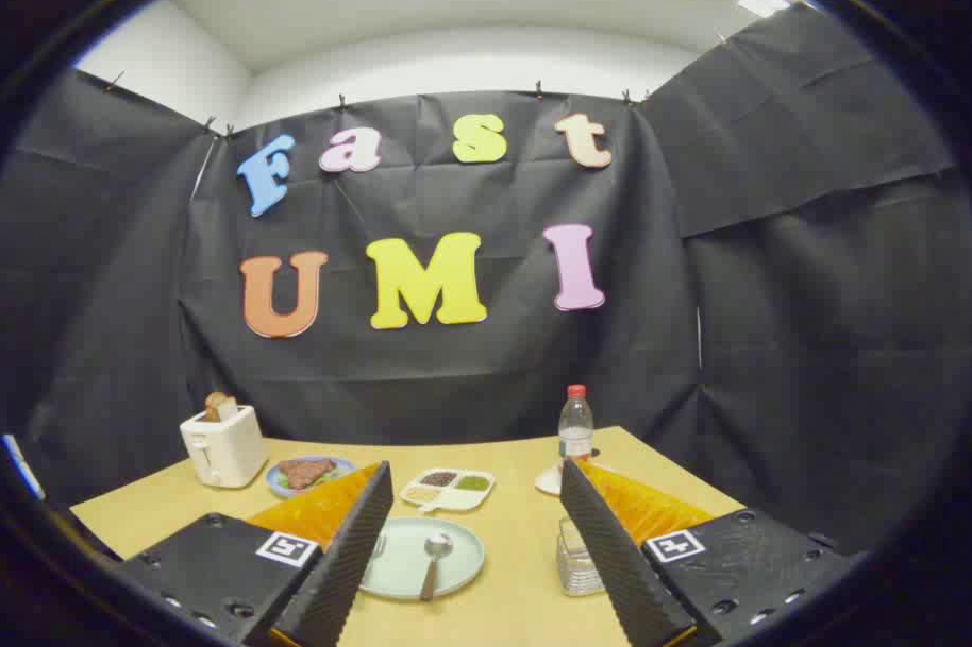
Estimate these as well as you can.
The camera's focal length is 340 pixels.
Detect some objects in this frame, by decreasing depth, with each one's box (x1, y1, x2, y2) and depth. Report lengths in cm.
yellow foam letter: [453, 114, 507, 163]; 111.7 cm
yellow foam letter: [366, 232, 487, 329]; 105.7 cm
orange foam letter: [240, 251, 328, 338]; 94.7 cm
plastic bottle: [558, 385, 593, 461]; 54.4 cm
steak: [279, 459, 336, 490]; 53.0 cm
white divided sauce dish: [399, 469, 496, 513]; 51.9 cm
white toaster: [180, 406, 267, 488]; 46.1 cm

